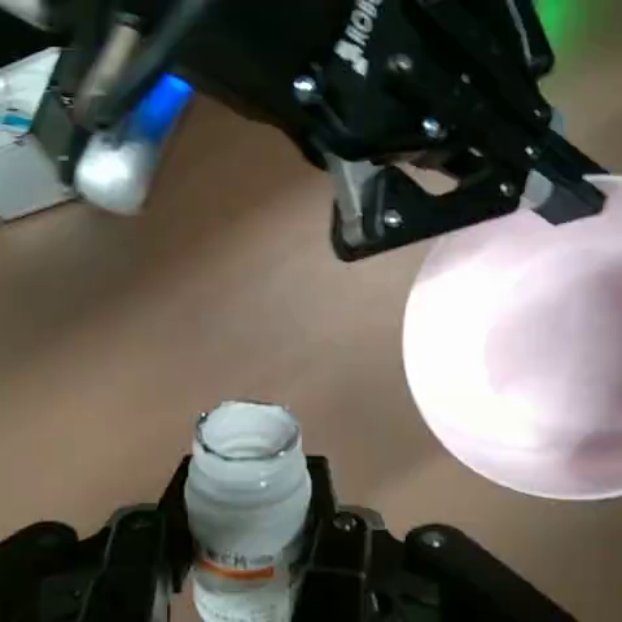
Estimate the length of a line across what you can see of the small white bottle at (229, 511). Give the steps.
Physical size ≈ 2.8 cm
Endpoints: (188, 511), (306, 511)
Size in pixels = 306 - 188 = 118 px
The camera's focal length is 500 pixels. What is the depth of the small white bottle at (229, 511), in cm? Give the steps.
Depth = focal length × physical size / size in pixels = 500 × 2.8 / 118 = 11.9 cm
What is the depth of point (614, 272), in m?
0.25
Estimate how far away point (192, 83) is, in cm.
15.9
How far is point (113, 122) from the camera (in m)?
0.16
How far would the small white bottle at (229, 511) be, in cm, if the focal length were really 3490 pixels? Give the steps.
Depth = focal length × physical size / size in pixels = 3490 × 2.8 / 118 = 82.8 cm
